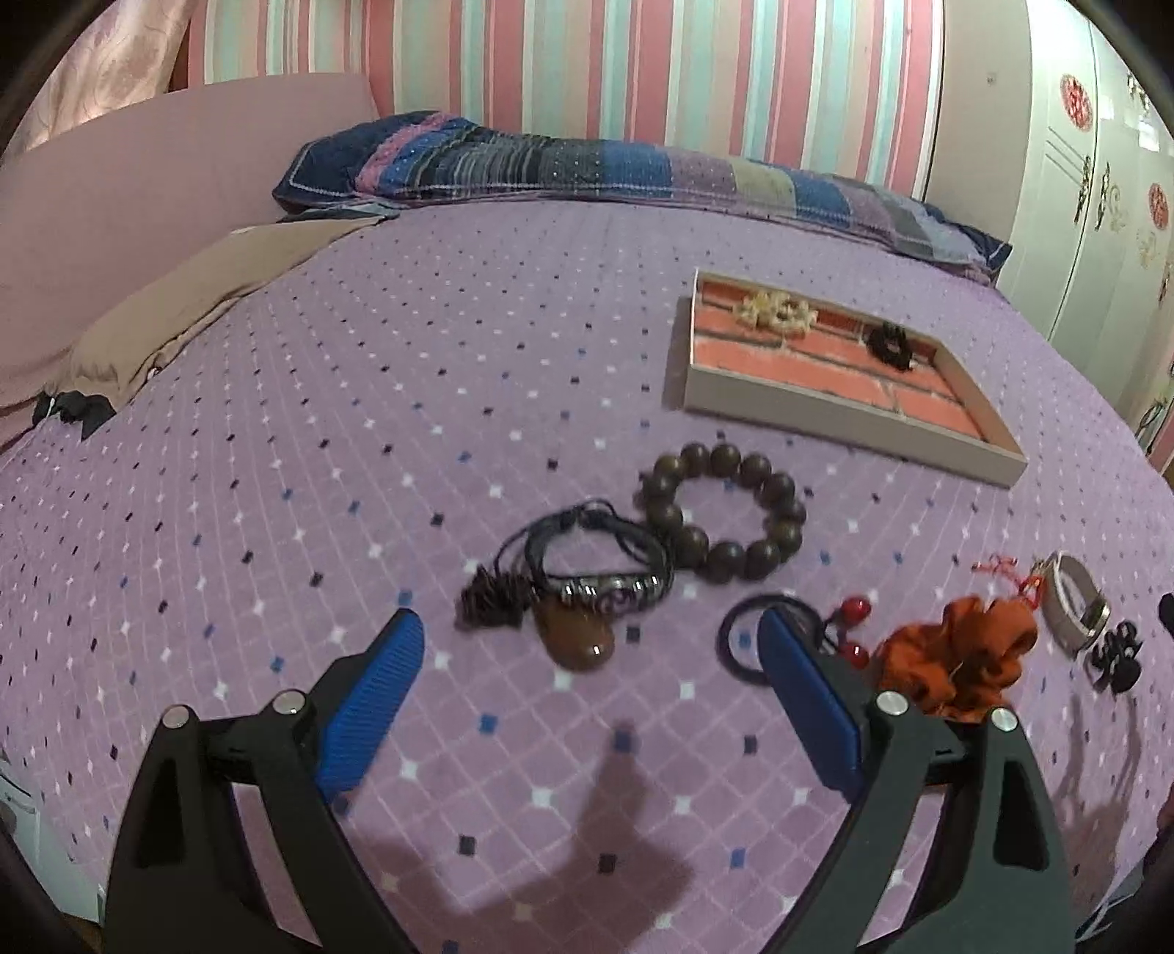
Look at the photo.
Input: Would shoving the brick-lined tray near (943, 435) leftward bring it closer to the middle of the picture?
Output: Yes.
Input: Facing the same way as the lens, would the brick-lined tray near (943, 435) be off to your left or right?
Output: Right.
